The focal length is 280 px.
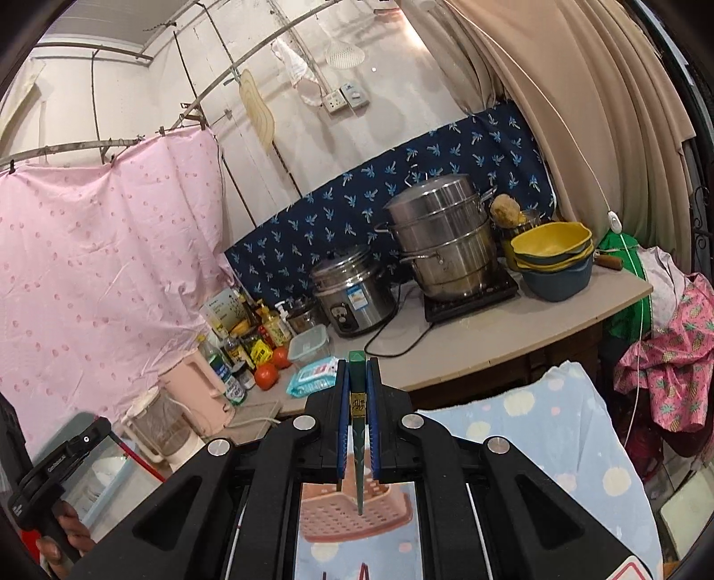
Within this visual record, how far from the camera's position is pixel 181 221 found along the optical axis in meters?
0.951

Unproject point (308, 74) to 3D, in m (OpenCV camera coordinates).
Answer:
(-0.172, -0.771, 0.701)

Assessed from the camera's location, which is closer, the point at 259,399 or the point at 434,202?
the point at 434,202

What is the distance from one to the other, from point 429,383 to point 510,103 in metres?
1.013

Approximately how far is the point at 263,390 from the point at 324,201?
0.740 m

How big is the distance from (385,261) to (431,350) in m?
0.532

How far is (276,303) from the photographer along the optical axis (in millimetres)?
1319

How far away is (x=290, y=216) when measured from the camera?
1.093 m

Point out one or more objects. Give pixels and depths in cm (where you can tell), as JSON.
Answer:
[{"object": "blue dotted tablecloth", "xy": [536, 437], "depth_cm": 33.6}, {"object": "green chopstick", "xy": [358, 451]}]

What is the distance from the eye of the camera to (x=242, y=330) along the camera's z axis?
1119 millimetres

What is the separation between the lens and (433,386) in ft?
2.042

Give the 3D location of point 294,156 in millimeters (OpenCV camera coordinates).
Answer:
(-287, -637, 1089)

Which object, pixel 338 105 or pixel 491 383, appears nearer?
pixel 491 383

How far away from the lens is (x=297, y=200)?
41.66 inches

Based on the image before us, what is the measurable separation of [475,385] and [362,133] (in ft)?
3.363

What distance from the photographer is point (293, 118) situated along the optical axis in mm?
1017

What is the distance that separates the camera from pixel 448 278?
0.703m

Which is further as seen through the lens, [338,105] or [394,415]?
[338,105]
